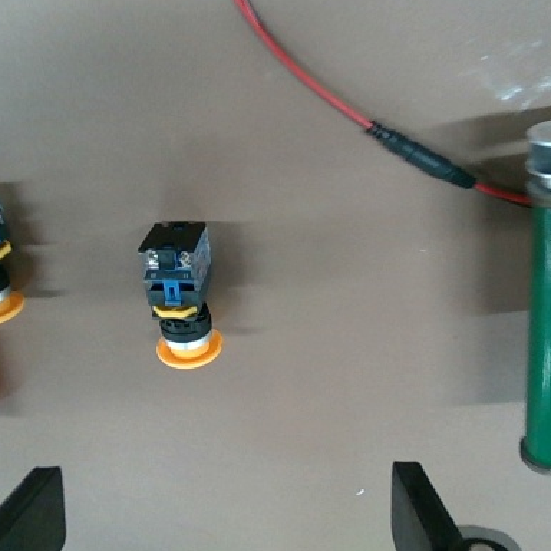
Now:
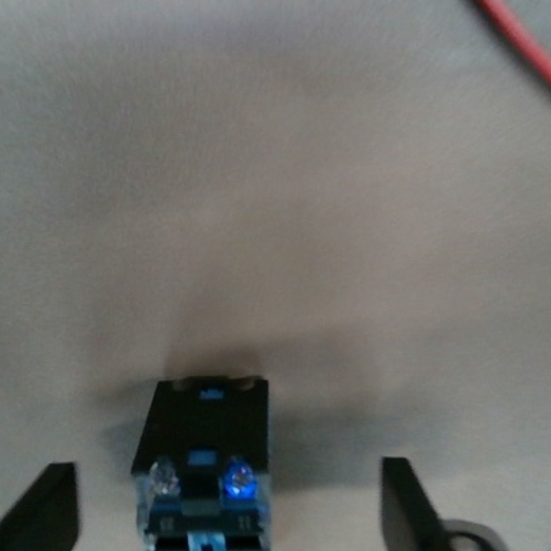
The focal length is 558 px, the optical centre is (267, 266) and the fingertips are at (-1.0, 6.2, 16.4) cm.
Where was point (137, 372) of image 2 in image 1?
[146, 219]
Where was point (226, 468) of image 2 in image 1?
[178, 252]
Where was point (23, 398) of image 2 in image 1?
[95, 232]
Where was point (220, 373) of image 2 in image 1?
[184, 220]
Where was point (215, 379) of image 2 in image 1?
[182, 222]
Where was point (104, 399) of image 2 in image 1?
[131, 233]
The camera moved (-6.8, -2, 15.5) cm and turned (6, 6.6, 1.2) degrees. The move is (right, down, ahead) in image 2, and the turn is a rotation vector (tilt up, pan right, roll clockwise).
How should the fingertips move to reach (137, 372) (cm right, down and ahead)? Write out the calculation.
Match in image 1: (146, 219)
Lens distortion: small
Without the rotation = (146, 219) rotated by (-6, -6.6, -1.2) degrees = (77, 280)
Shift in y = 280 - 372 = -92 px
Pixels from centre = 280 - 266 = 14 px
Depth = (focal length * move down - pixels from centre * move ahead) / shift = (558 * (-2) - 14 * 15.5) / (-92) = (-1116 - 217) / (-92) = -1333 / (-92) = 14.5 cm
Right of the camera = (x - centre x) * depth / focal length = (137 - 267) * 14.5 / 558 = -3.4 cm
Down from the camera = (y - centre y) * depth / focal length = (372 - 266) * 14.5 / 558 = 2.8 cm
Offset = (right, down, depth) - fingertips = (-3.4, 2.8, 14.5) - (-1.0, 6.2, 16.4) = (-2.4, -3.4, -1.9) cm
Between the fingers? no
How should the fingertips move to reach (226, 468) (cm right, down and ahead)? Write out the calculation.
Match in image 1: (178, 252)
Lens distortion: small
Without the rotation = (178, 252) rotated by (-6, -6.6, -1.2) degrees = (110, 314)
Shift in y = 314 - 468 = -154 px
Pixels from centre = 314 - 266 = 48 px
Depth = (focal length * move down - pixels from centre * move ahead) / shift = (558 * (-2) - 48 * 15.5) / (-154) = (-1116 - 744) / (-154) = -1860 / (-154) = 12.1 cm
Right of the camera = (x - centre x) * depth / focal length = (226 - 267) * 12.1 / 558 = -0.9 cm
Down from the camera = (y - centre y) * depth / focal length = (468 - 266) * 12.1 / 558 = 4.4 cm
Offset = (right, down, depth) - fingertips = (-0.9, 4.4, 12.1) - (-1.0, 6.2, 16.4) = (0.1, -1.8, -4.3) cm
Between the fingers? no
